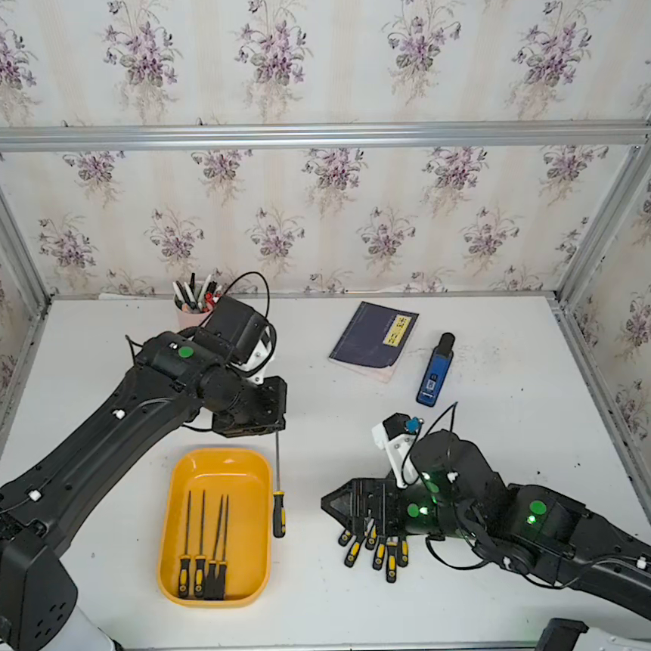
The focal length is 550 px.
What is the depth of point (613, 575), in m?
0.486
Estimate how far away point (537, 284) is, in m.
1.270
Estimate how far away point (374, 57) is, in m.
0.901
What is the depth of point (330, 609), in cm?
82.2
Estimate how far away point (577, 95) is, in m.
0.941
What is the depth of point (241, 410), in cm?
66.9
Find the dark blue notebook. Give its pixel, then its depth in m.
(371, 346), 1.124 m
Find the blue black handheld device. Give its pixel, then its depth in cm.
(429, 392), 103.5 cm
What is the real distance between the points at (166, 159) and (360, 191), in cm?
37.4
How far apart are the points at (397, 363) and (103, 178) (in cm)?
67.0
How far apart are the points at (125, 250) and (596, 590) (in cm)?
101.4
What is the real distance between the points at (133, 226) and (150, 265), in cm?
9.9
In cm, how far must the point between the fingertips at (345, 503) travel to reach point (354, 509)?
10.2
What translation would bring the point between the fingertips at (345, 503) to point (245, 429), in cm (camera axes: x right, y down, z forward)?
-13.1, -10.7, -4.7
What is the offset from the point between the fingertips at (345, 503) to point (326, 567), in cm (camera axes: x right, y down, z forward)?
-1.7, 13.2, 11.5
